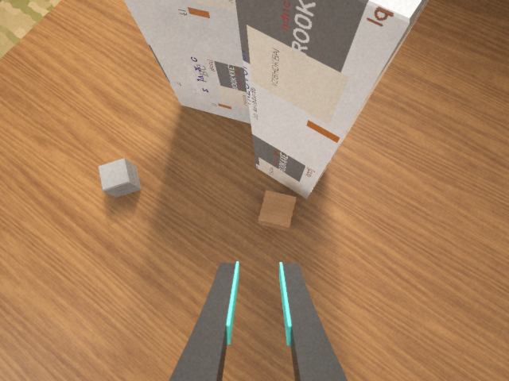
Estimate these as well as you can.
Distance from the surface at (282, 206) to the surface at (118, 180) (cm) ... 17.4 cm
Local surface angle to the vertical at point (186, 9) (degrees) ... 0°
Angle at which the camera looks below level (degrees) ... 75°
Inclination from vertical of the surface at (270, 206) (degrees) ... 90°
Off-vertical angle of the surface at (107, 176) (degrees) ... 90°
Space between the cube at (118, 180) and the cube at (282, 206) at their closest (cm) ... 14.1 cm
